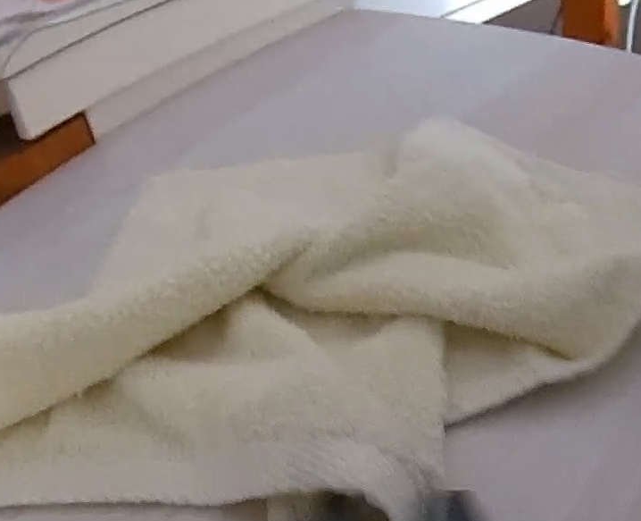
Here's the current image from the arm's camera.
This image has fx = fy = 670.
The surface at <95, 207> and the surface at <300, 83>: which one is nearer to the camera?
surface at <95, 207>
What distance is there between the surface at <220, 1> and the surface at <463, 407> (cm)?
34.4
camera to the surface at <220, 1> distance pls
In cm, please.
42.9
